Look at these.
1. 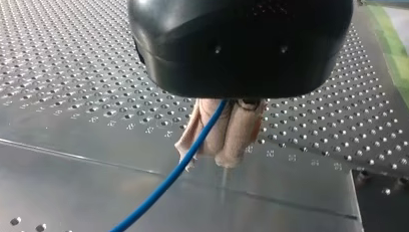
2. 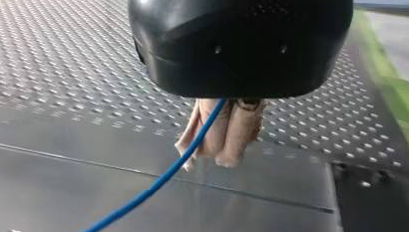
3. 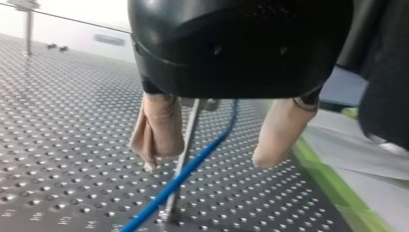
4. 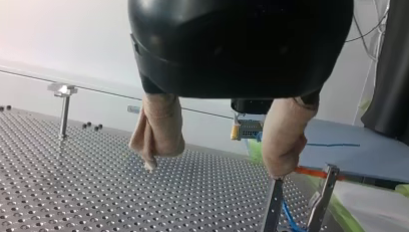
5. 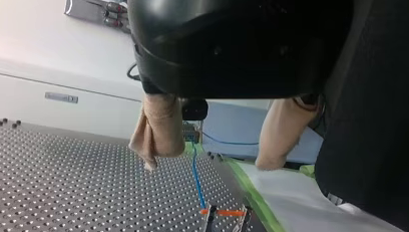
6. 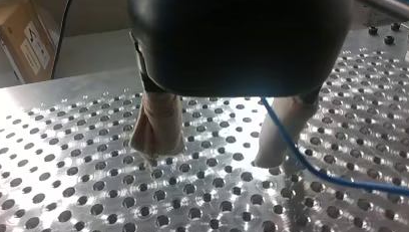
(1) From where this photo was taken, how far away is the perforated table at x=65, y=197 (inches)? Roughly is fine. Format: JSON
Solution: {"estimate_in": 8}
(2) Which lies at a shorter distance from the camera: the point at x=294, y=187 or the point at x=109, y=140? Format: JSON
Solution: {"estimate": "point at x=294, y=187"}
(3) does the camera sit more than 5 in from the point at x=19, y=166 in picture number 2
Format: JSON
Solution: {"estimate": true}
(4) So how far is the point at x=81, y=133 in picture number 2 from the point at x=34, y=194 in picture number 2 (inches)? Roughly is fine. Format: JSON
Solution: {"estimate_in": 3}
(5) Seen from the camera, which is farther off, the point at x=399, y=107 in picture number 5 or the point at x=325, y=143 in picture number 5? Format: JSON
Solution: {"estimate": "point at x=325, y=143 in picture number 5"}
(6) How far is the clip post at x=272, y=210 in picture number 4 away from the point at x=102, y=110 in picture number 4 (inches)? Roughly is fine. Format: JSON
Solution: {"estimate_in": 46}
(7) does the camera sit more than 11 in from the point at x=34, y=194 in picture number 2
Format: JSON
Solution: {"estimate": false}
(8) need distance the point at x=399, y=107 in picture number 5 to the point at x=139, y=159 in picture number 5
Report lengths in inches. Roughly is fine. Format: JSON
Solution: {"estimate_in": 25}
